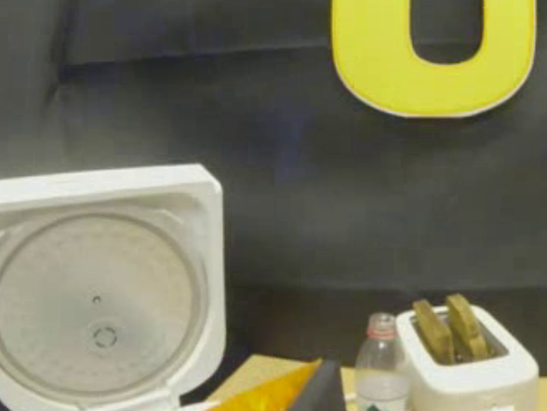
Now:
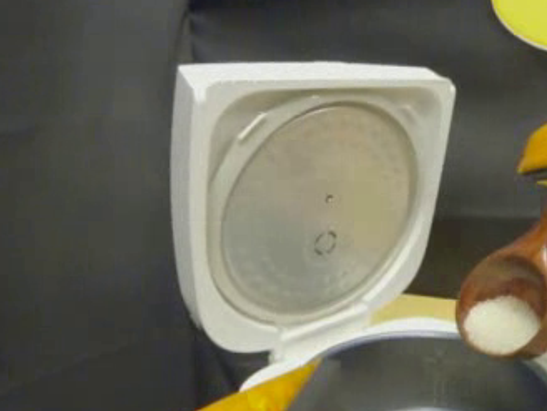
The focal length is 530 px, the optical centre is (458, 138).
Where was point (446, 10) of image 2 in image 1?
[295, 75]
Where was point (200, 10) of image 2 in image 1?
[68, 83]
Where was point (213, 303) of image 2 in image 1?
[10, 388]
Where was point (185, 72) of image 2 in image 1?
out of view
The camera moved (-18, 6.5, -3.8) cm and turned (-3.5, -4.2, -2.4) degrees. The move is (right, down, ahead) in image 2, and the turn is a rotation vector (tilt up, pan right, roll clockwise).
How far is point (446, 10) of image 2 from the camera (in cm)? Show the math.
Match in image 1: (295, 75)
Lens distortion: too large to triangulate
Depth by eye ≈ 84.2 cm
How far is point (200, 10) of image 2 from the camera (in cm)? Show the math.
Match in image 1: (68, 83)
Lens distortion: too large to triangulate
Depth by eye ≈ 87.6 cm
